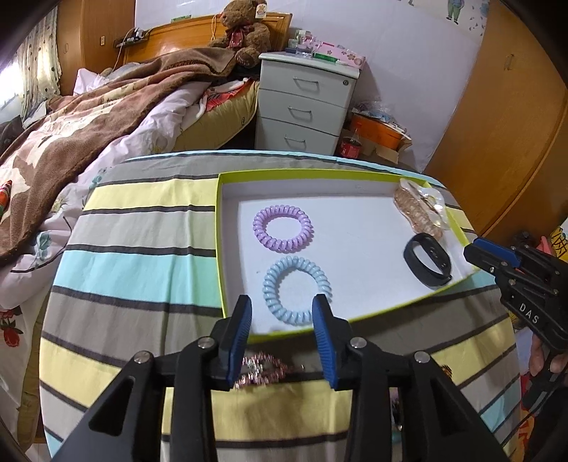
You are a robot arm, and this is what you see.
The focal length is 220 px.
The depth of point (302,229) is 203 millimeters.
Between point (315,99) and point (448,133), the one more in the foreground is point (315,99).
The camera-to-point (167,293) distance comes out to 156 millimeters.
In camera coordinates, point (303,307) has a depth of 164 millimeters.
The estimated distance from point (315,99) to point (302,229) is 802 millimeters.
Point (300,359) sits 143 millimeters from the camera.
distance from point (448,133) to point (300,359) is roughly 1411 millimeters
